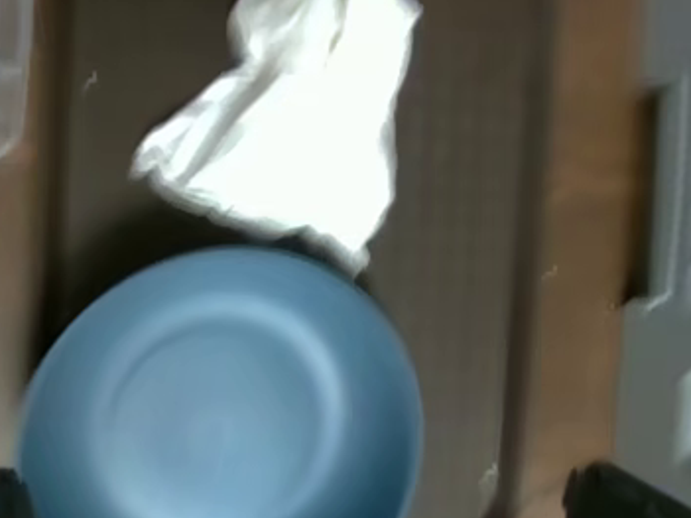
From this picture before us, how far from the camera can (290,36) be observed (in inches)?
12.75

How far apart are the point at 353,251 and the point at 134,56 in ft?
0.52

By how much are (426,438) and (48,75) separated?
11.78 inches

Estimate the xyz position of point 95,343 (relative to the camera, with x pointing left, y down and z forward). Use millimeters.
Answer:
(121, 41, 299)

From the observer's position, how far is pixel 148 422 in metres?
0.33

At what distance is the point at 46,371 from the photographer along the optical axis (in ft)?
0.90

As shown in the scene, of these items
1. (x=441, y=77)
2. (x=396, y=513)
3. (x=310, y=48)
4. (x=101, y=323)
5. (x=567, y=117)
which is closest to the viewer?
(x=101, y=323)

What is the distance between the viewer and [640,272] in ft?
1.53

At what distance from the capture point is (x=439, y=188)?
402mm

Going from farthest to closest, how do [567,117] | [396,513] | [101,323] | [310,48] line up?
[567,117] > [396,513] > [310,48] > [101,323]

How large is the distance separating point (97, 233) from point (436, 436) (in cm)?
23.9

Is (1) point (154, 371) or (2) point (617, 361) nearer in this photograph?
(1) point (154, 371)

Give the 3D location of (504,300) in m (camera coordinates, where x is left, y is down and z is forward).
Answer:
(-0.103, 0.027, 0.425)

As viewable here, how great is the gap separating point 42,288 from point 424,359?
226mm

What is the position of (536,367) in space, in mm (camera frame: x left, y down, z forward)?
(-127, 73, 437)

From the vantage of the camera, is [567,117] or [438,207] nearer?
[438,207]

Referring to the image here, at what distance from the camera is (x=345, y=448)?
368 mm

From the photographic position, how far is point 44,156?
12.12 inches

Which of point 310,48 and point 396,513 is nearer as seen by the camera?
point 310,48

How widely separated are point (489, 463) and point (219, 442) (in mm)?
183

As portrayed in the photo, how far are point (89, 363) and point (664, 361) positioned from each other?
1.177ft

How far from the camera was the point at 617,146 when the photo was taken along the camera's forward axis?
0.46m

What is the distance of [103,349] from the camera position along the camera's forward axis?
1.006ft
